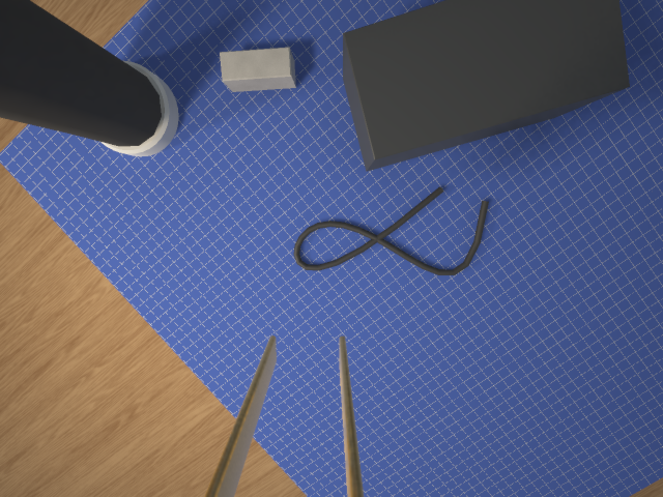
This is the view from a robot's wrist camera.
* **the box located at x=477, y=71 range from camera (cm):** 22
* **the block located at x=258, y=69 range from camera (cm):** 27
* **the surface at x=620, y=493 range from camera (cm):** 36
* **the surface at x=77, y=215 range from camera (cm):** 33
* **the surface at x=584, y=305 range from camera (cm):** 32
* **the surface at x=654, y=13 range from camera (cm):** 28
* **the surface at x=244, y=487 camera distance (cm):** 124
